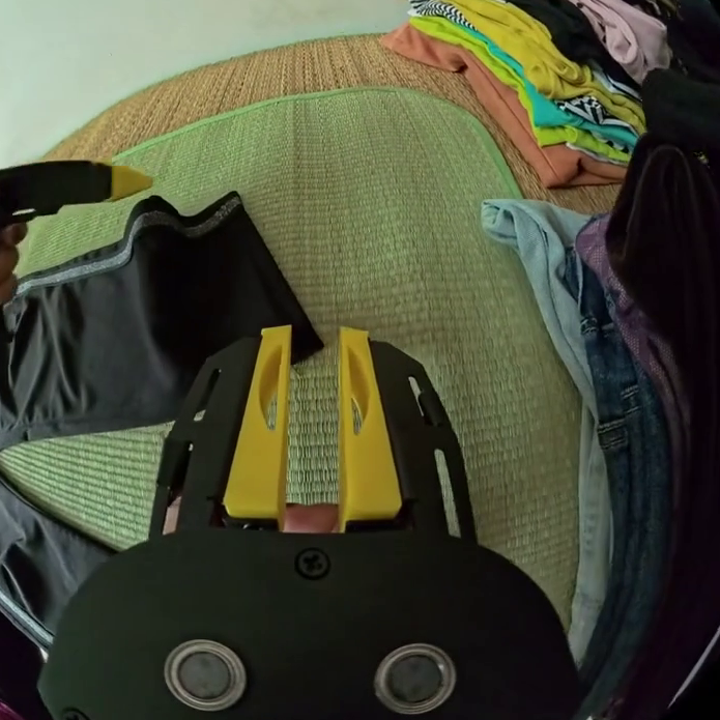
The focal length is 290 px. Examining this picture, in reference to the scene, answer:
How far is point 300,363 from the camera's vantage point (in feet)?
0.641

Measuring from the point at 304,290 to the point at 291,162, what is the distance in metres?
0.154

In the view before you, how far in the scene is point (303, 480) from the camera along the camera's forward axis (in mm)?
178

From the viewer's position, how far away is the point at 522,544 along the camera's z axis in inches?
6.55

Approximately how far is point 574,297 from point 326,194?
0.724 ft

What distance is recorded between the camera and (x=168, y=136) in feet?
0.915

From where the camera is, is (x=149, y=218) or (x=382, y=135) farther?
(x=382, y=135)

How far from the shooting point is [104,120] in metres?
0.322

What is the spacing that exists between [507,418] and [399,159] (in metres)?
0.248

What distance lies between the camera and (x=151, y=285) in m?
0.184

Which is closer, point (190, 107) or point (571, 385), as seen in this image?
point (571, 385)

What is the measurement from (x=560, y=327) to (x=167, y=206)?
12.97 inches

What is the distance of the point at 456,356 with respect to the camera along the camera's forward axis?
197 millimetres

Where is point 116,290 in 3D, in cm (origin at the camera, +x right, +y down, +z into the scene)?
(-23.5, -6.5, 21.3)

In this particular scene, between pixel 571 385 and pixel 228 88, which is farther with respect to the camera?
pixel 228 88

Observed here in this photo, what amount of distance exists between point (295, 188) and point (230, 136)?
0.151m

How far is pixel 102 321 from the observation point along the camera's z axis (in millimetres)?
206

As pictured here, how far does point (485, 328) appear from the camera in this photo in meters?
0.202

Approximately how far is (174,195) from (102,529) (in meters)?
0.348

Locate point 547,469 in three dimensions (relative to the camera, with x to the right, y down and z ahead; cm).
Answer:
(13.5, 7.8, 17.8)

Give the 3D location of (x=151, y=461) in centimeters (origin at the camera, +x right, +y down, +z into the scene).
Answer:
(-15.6, 8.2, 17.9)
